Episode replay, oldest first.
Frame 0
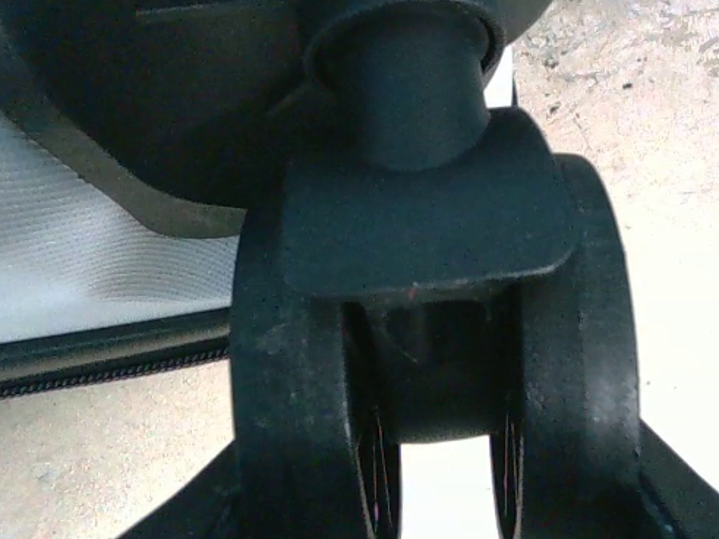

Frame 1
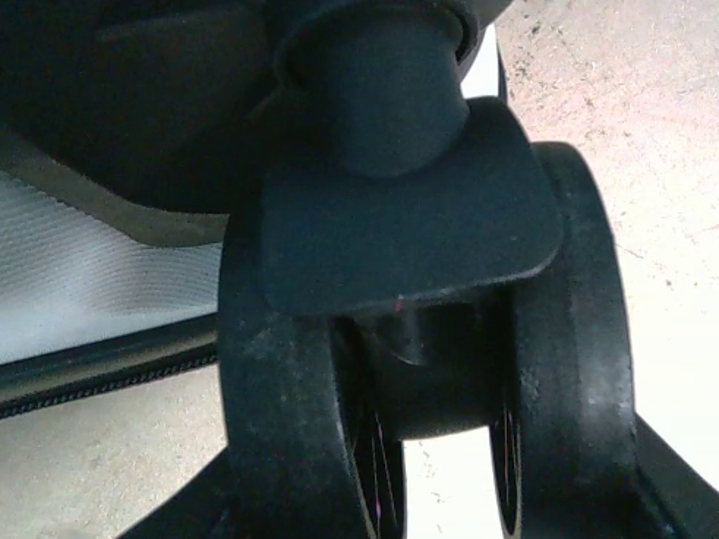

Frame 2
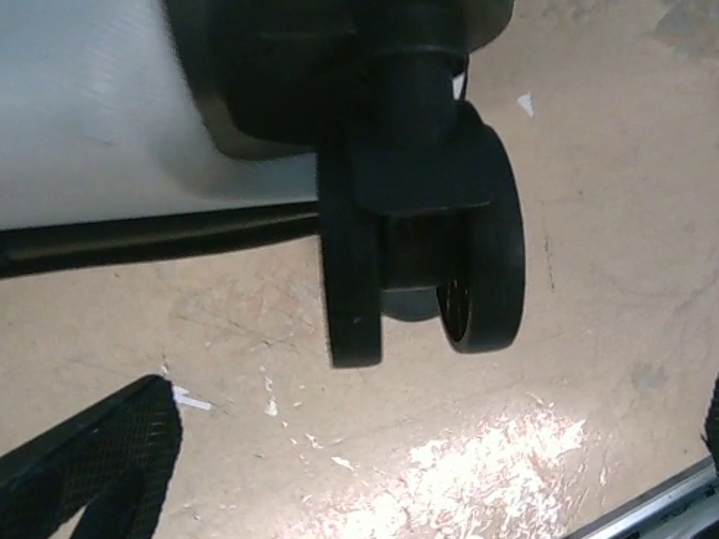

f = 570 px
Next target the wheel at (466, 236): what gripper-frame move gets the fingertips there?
right: 0.2 inches; up: 0.6 inches; forward: 1.3 inches
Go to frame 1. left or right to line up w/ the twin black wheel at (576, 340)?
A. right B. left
A
